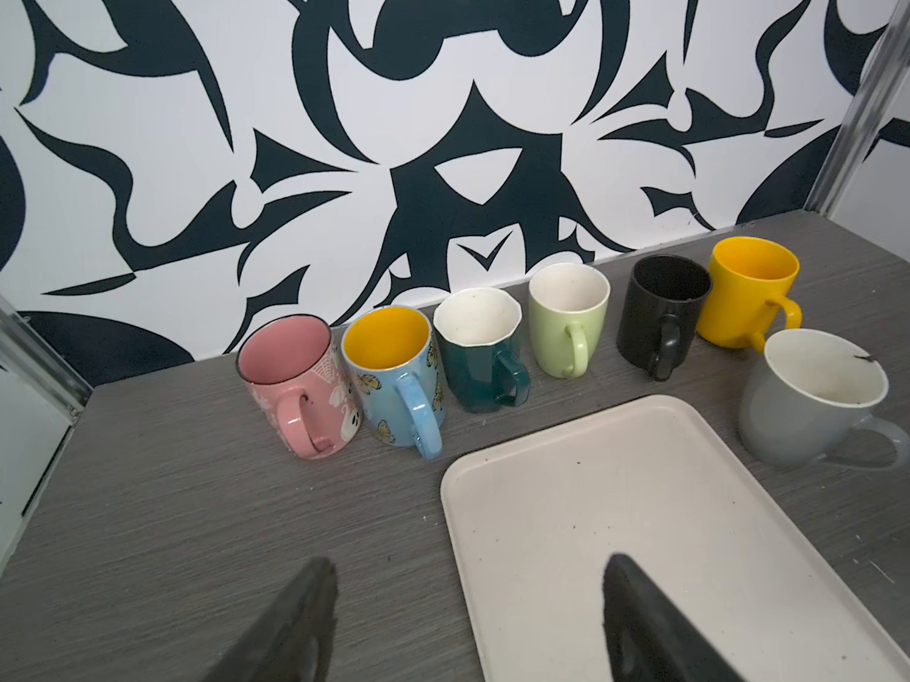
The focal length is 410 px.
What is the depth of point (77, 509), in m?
0.414
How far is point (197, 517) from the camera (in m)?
0.397
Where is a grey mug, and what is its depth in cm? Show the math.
Position in the image: (812, 398)
Edges: (825, 333), (825, 459)
Size in the image = 459 - 333 = 126 px
Physical size ≈ 10.3 cm
Depth = focal length · physical size / size in the image = 410 · 10.3 / 126 = 33.5 cm
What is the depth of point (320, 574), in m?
0.086
